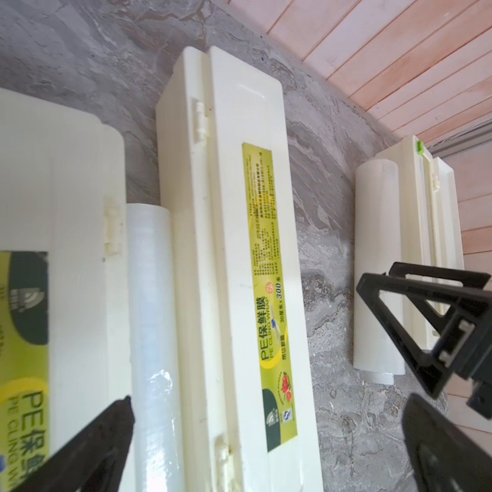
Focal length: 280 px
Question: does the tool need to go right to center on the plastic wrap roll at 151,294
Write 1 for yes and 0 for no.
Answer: 0

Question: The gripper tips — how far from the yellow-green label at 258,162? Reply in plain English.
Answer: Estimated at 0.166 metres.

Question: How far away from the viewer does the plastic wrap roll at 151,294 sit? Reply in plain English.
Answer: It's 0.196 metres away.

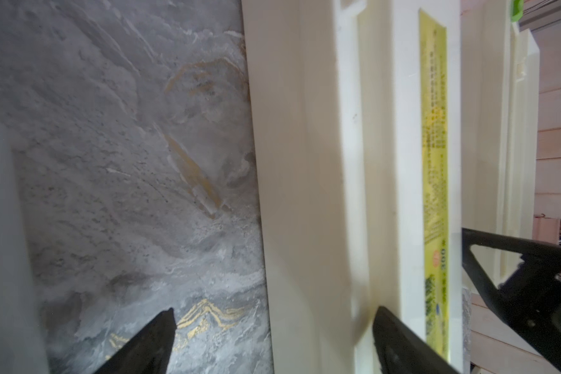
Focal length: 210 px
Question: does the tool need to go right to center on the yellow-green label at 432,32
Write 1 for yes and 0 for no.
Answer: 1

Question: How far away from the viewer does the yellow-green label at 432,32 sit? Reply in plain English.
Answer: It's 0.097 metres away.

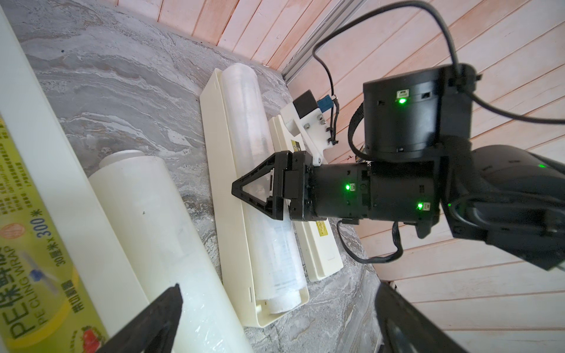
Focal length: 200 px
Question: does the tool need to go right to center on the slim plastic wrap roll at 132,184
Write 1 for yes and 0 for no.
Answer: 0

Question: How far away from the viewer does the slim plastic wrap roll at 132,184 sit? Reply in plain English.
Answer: It's 0.168 metres away.

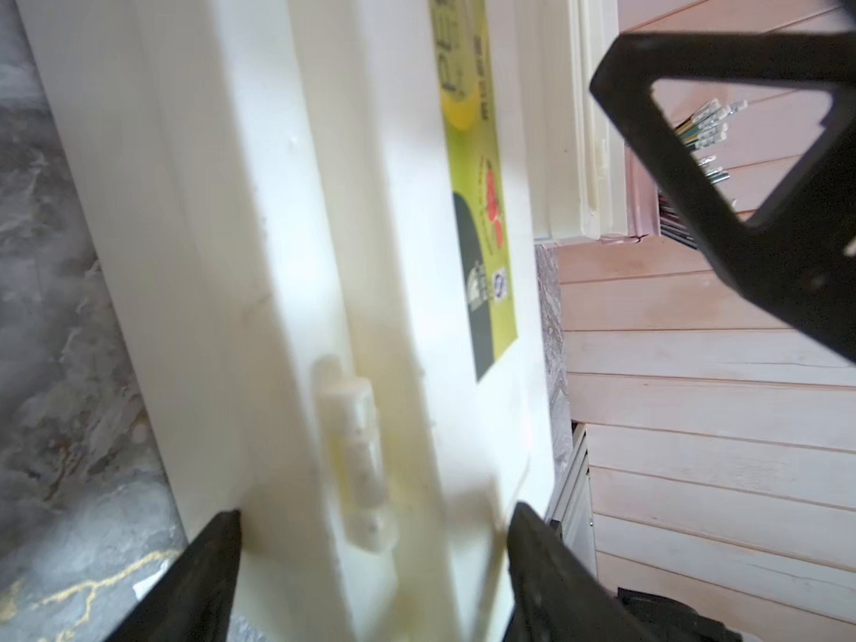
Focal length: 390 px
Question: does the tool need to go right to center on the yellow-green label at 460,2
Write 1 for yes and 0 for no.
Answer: 1

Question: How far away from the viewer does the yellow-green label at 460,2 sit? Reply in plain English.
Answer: It's 0.087 metres away.

